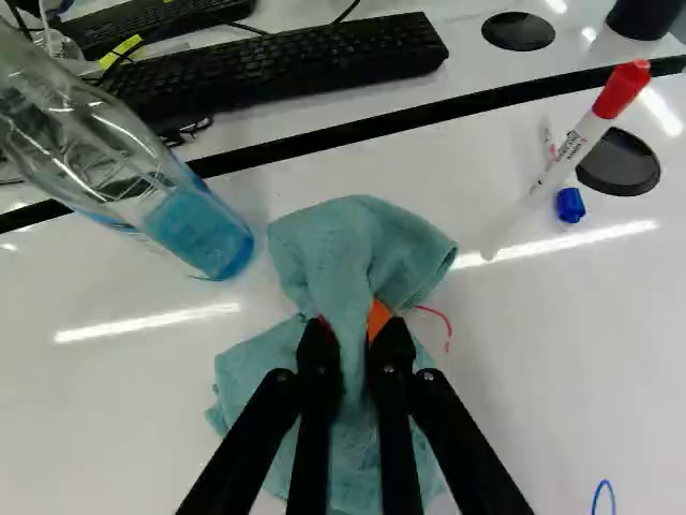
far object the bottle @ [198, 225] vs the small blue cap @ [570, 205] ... The small blue cap.
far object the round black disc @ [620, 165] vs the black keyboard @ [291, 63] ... The black keyboard.
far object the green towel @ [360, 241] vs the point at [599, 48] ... The point at [599, 48].
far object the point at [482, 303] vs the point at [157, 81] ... The point at [157, 81].
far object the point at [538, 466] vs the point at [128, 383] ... The point at [128, 383].
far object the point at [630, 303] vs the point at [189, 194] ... The point at [630, 303].
